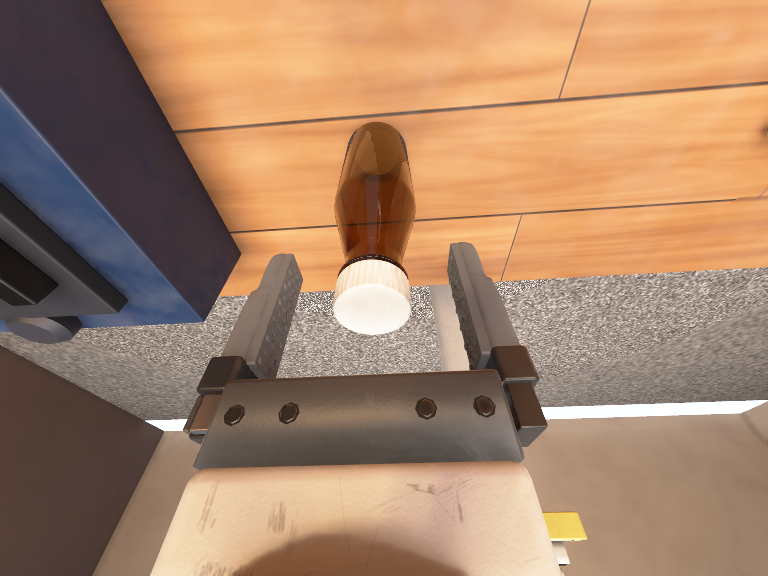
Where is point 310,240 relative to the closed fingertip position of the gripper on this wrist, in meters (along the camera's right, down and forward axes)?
(-0.077, -0.041, 0.184)

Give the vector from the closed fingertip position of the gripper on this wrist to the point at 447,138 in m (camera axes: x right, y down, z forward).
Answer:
(0.059, -0.115, 0.109)

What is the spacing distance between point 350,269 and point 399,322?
0.03 meters

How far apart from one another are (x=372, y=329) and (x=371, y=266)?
31 millimetres

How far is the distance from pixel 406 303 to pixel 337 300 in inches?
1.13

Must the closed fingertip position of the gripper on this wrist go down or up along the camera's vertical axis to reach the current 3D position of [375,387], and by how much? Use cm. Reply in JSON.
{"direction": "down", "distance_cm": 3.6}

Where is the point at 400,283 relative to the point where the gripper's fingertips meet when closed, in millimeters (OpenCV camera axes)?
(12, 10, -12)

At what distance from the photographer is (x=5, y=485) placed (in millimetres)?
1844

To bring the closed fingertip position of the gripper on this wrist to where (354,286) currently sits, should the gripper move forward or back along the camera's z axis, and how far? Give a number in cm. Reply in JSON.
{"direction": "back", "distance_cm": 1.9}

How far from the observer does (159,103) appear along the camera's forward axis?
0.718 feet

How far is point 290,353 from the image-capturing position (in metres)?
1.95

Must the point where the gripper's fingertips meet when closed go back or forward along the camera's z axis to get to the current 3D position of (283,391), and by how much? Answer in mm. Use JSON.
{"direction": "back", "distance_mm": 61}

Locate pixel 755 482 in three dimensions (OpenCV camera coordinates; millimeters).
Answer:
(3213, 1682, 2427)

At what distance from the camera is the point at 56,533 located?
82.54 inches

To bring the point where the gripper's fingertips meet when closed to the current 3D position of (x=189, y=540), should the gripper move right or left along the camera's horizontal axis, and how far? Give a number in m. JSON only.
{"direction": "left", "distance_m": 0.029}

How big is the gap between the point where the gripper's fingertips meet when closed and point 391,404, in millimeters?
76

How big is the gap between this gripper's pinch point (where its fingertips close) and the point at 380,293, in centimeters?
2.3

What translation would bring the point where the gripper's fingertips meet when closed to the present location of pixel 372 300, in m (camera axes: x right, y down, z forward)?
(0.001, 0.017, -0.014)

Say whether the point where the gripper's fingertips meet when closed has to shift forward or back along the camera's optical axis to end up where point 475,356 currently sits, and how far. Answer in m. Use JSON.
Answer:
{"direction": "back", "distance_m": 0.041}

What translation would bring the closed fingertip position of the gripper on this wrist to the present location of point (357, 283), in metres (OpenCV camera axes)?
(-0.005, 0.010, -0.018)
